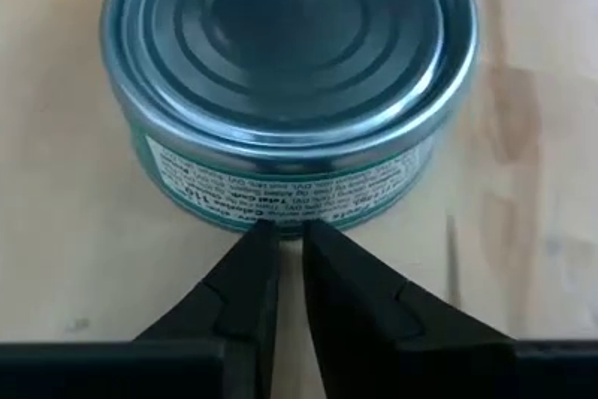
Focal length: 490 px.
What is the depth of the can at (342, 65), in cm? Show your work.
True span ≈ 7.4 cm
Endpoints: (106, 65), (473, 65)
Apparent span = 473 - 106 = 367 px
Depth = focal length · true span / apparent span = 490 · 7.4 / 367 = 9.9 cm
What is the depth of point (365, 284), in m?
0.073
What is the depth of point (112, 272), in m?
0.116
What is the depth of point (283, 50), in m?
0.100
